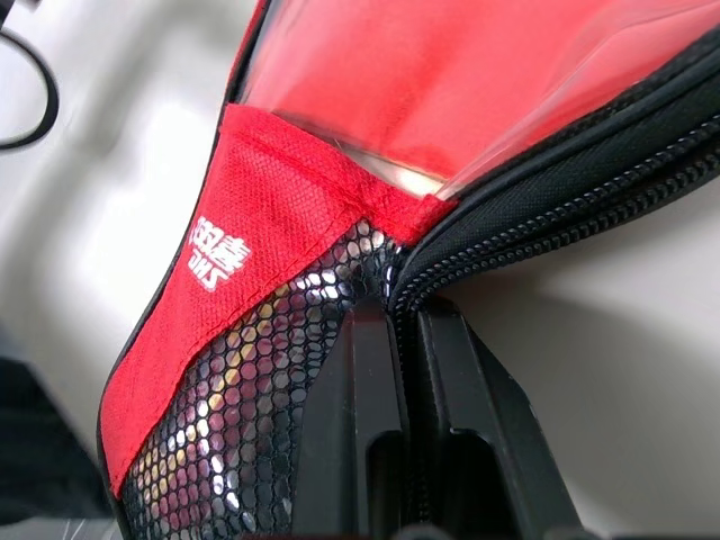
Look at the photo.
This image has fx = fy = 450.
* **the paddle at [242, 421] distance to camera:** 10.3 cm
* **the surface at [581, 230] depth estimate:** 7.1 cm
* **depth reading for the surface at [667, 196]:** 6.6 cm
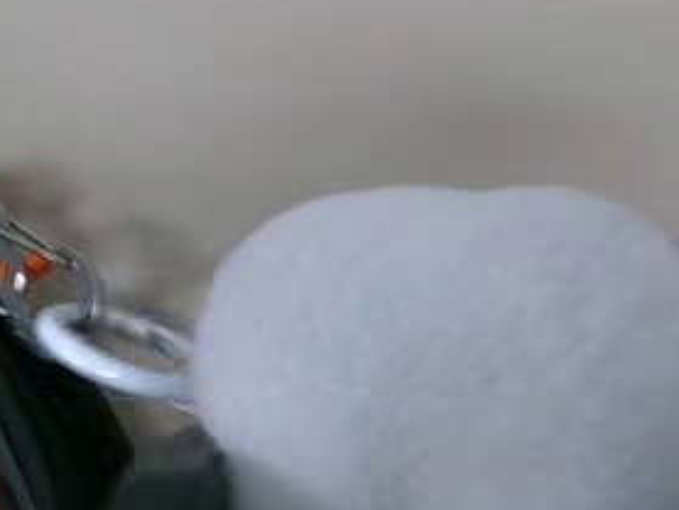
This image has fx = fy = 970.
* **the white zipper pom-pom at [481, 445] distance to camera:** 7.5 cm
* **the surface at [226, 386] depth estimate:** 8.5 cm
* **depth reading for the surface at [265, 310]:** 8.5 cm
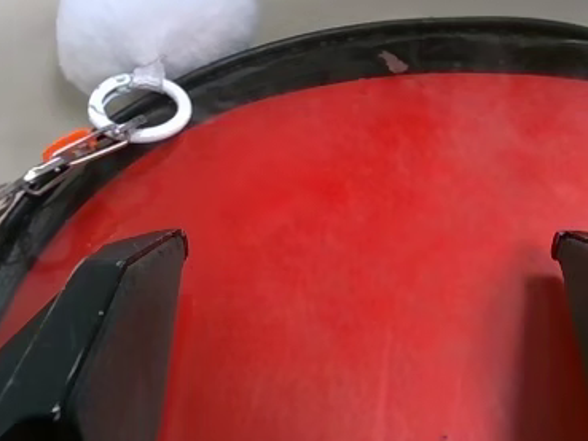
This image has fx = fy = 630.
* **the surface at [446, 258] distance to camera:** 11.0 cm
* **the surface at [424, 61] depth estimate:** 13.9 cm
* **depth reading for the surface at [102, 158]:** 13.2 cm
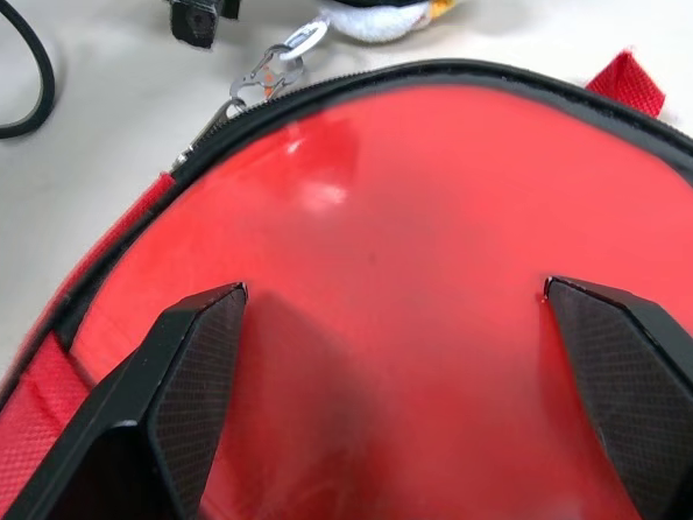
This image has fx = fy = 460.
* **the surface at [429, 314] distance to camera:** 10.3 cm
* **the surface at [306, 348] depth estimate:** 10.3 cm
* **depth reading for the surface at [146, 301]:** 10.9 cm
